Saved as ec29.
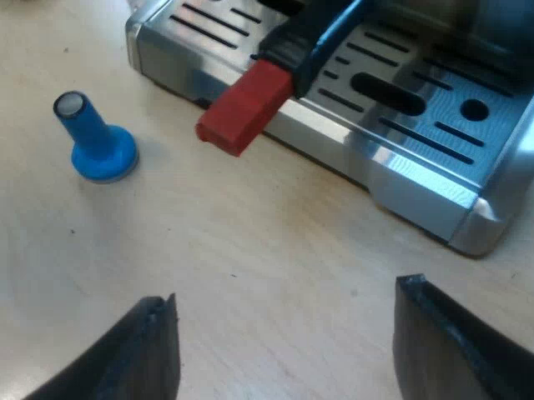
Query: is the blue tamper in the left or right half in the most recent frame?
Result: left
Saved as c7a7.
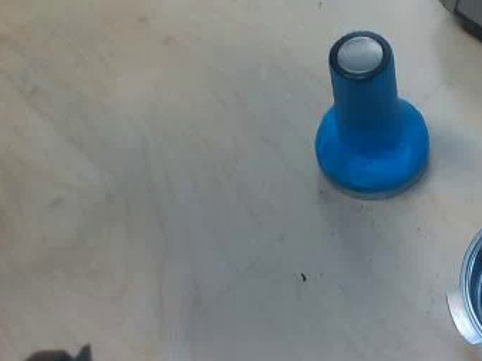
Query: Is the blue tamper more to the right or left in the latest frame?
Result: right
